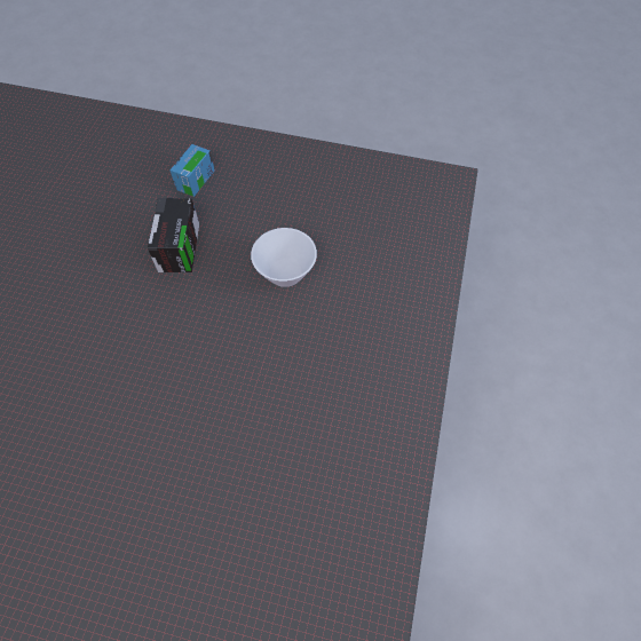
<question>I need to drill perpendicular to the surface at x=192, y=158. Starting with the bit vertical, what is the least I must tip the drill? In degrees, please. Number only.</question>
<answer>1</answer>
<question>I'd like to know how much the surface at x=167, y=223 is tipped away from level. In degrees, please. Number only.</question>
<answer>0</answer>
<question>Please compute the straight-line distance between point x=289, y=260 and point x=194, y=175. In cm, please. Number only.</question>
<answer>22.9</answer>
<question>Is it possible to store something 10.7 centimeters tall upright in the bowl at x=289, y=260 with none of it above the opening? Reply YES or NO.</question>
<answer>NO.</answer>
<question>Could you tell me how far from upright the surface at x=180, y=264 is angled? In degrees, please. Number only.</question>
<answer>0</answer>
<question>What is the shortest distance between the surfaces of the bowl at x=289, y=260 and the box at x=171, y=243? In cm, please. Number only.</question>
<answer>10.2</answer>
